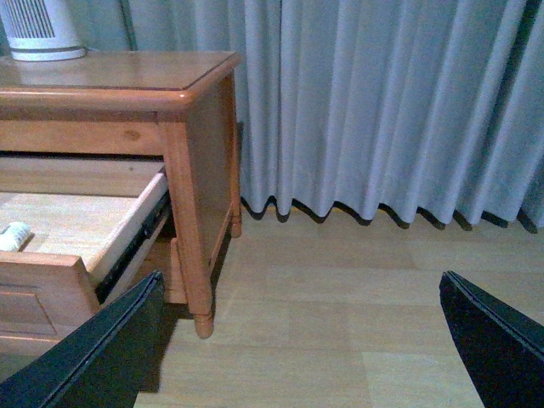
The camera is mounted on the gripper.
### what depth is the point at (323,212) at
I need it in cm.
~105.6 cm

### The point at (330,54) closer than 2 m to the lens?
yes

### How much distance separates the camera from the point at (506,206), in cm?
~98.6 cm

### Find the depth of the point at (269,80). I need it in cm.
~88.8 cm

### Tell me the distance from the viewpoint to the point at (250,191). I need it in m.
~1.068 m

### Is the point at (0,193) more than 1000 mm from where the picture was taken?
no

